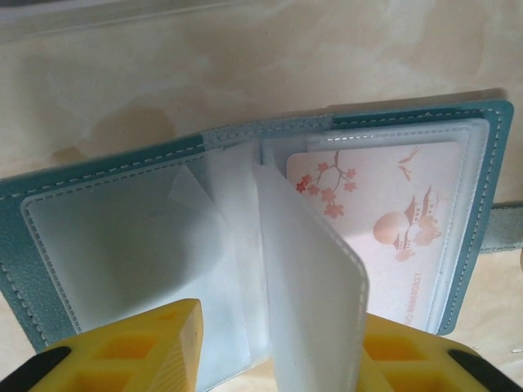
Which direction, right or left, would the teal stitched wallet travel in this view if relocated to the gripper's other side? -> right
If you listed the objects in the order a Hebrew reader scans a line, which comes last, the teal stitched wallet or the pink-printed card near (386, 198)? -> the teal stitched wallet
